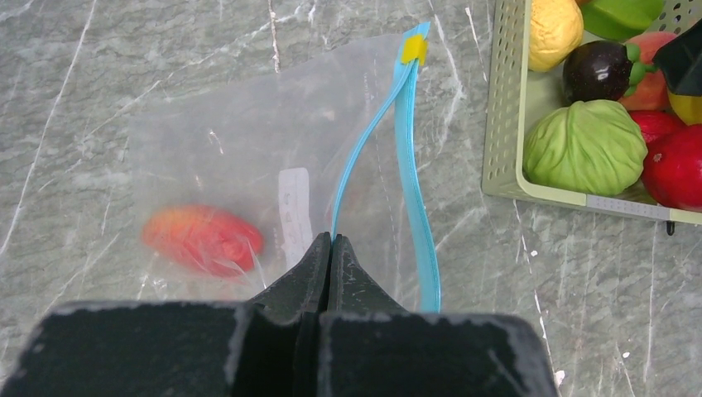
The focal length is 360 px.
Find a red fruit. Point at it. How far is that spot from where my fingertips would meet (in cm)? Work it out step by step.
Where the fingertips would meet: at (335, 242), depth: about 14.9 cm
Red fruit: at (671, 177), depth: about 29.5 cm
Ahead = object depth - fingertip depth = 29.5 - 14.9 = 14.6 cm
Right of the fingertips: about 27.5 cm
Down from the fingertips: about -3.7 cm
Distance = sqrt(ahead^2 + right^2 + down^2) = sqrt(14.6^2 + 27.5^2 + (-3.7)^2) = 31.4 cm
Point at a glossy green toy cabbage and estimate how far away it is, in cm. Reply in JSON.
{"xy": [586, 150], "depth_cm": 30.4}
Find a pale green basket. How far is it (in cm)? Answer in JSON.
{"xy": [507, 109], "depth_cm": 33.4}
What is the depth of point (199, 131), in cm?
35.3
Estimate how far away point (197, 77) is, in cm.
36.0
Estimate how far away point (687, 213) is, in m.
0.305
